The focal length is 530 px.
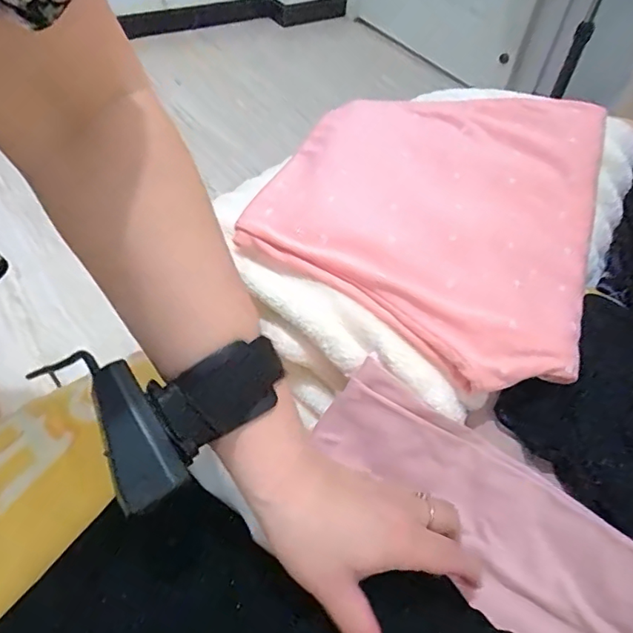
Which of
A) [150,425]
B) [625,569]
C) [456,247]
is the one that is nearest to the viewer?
[150,425]

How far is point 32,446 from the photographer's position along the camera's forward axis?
380 mm

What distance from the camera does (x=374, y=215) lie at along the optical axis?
1.293 feet

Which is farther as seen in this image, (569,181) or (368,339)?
(569,181)

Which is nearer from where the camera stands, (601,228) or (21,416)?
(21,416)

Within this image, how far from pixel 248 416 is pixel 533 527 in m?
0.204

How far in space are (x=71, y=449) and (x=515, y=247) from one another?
36.2 cm

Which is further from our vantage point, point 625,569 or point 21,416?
point 21,416

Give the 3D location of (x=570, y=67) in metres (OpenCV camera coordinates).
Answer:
(0.759, -0.746, 1.574)

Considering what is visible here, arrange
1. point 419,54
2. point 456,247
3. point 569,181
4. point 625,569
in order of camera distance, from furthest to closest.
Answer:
point 419,54 > point 569,181 > point 456,247 > point 625,569

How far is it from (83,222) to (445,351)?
22.7cm

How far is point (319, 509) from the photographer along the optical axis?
0.256 m

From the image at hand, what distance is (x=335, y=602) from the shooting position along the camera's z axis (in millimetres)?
263

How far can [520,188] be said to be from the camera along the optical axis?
1.419 ft

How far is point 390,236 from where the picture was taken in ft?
1.241

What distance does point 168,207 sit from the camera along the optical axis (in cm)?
24.5

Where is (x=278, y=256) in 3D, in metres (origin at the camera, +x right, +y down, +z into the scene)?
(-0.027, -0.043, 0.374)

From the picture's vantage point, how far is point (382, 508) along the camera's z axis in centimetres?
27.0

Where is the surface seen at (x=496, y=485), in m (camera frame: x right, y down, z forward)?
(0.117, 0.109, 0.341)

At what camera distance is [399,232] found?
38.0 centimetres

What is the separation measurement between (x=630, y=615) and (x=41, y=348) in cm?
93.4

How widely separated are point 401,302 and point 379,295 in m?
0.015

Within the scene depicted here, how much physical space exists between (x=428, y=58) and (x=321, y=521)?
2.069 m
